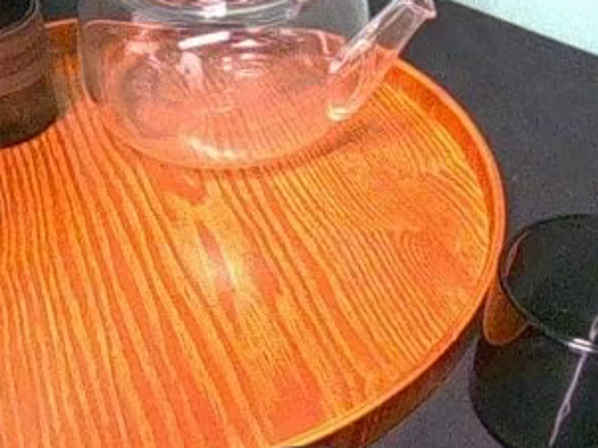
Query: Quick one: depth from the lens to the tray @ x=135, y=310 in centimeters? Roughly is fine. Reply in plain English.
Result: Somewhere near 31 centimetres.
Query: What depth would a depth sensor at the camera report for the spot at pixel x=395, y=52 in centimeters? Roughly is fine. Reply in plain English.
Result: The depth is 35 centimetres.
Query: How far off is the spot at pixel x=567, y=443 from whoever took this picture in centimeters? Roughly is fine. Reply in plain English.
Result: The spot at pixel x=567, y=443 sits about 24 centimetres away.
